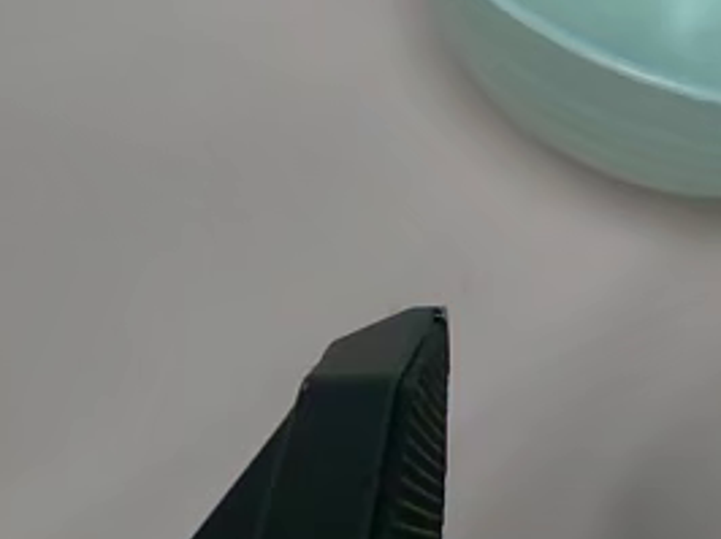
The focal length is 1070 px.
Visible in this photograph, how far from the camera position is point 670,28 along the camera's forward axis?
0.24m

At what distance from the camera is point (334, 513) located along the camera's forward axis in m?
0.07

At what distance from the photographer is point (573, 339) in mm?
192

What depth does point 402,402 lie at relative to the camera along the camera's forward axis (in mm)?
77

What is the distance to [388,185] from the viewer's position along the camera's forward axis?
217 millimetres

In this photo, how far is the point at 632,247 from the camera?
0.21 metres

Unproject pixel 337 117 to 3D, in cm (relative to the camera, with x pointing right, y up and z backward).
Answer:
(-0.4, 3.2, -22.7)

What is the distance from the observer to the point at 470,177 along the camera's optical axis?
8.58 inches

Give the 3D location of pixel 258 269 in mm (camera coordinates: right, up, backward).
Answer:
(-18, 0, -205)

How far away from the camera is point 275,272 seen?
0.20 meters

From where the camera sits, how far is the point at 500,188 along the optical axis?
0.711 ft

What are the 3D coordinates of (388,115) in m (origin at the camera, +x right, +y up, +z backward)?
(0.006, 0.033, -0.228)
